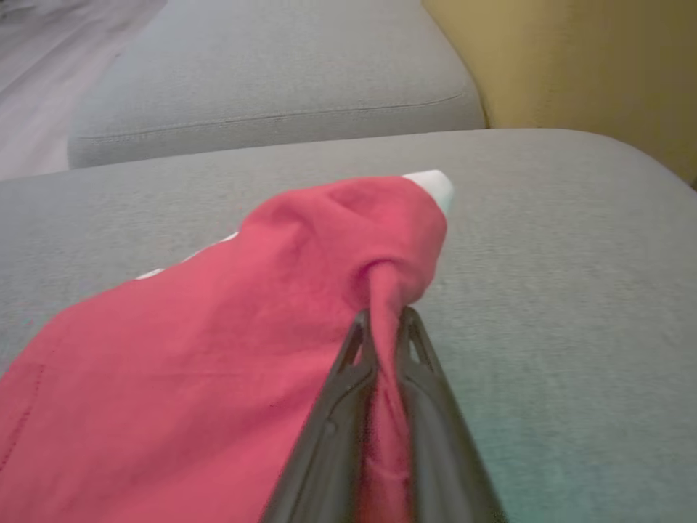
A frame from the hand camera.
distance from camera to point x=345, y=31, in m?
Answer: 0.569 metres.
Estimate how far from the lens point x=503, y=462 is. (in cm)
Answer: 13.5 centimetres.
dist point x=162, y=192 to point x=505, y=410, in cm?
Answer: 27.9 centimetres.
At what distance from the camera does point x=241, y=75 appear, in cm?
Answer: 49.0 centimetres.
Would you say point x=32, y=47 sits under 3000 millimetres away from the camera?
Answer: Yes.
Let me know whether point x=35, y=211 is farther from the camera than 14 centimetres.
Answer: Yes.
